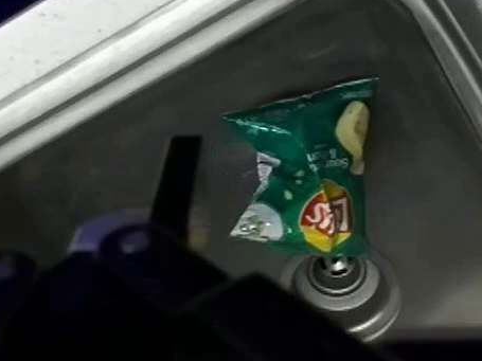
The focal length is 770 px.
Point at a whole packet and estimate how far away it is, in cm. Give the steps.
Location: (314, 167)
Edge pixels: (291, 250), (301, 95)
Size in the image = sqrt((301 - 291)^2 + (250 - 95)^2) = 155 px
Actual size: about 12.0 cm
Distance from the camera = focal length * actual size / size in the image = 770 * 12.0 / 155 = 59.6 cm
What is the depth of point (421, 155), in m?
0.649
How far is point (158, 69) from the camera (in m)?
0.499
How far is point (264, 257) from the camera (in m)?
0.694
